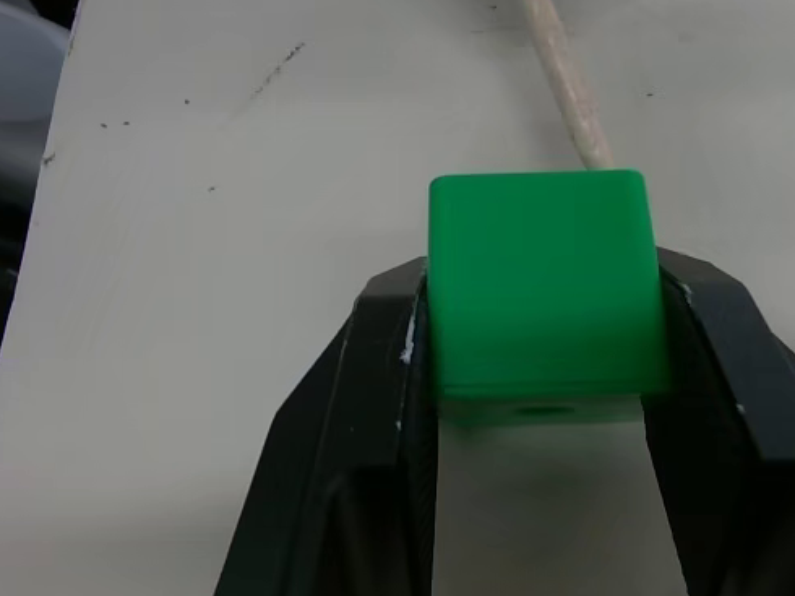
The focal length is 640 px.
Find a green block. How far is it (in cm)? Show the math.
Pixel: (544, 289)
Edges: (428, 300), (659, 291)
Size in pixels = sqrt((659 - 428)^2 + (300 - 291)^2) = 231 px
Real size: about 2.7 cm
Distance from the camera = focal length * real size / size in pixels = 640 * 2.7 / 231 = 7.5 cm
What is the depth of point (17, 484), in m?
0.092
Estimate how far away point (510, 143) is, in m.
0.115
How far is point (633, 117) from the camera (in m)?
0.114
